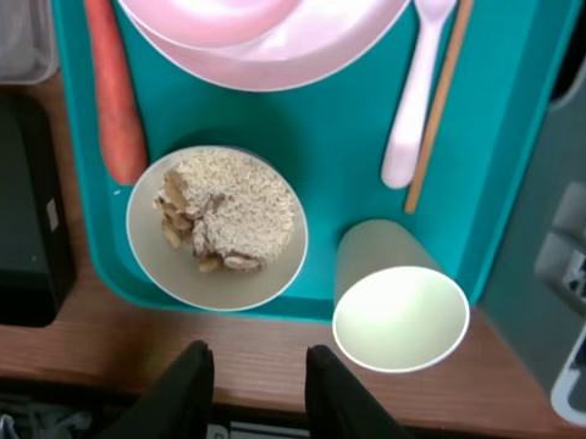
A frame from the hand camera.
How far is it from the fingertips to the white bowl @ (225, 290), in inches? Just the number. 7.7
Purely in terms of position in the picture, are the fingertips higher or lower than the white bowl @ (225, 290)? lower
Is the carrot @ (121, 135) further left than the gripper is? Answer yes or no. yes
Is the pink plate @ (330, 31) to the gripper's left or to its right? right
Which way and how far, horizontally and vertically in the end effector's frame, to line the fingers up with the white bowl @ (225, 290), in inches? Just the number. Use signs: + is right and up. (-1.0, -3.9)
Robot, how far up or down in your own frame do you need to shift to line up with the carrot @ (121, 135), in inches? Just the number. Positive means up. 0.3
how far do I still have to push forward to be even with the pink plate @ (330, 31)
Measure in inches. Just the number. 7.5
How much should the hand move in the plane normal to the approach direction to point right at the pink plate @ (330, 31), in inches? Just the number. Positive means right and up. (1.7, 2.8)
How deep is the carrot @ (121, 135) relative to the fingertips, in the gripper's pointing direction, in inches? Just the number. 7.3
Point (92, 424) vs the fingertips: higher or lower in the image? lower
